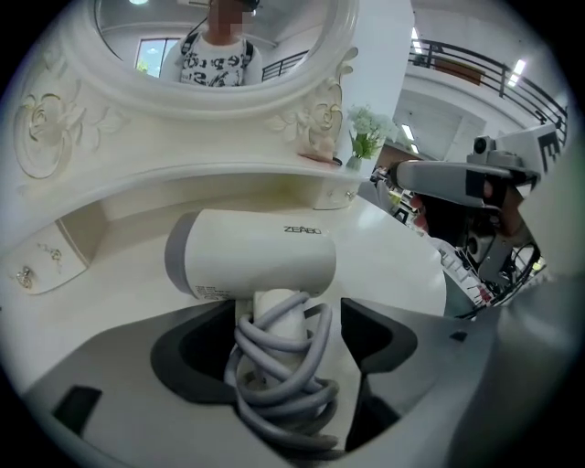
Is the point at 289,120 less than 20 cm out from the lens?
No.
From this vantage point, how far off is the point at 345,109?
About 29.6 cm.
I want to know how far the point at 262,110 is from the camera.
About 19.1 cm.
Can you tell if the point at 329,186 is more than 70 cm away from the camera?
No.
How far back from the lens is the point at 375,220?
About 33.3 cm.
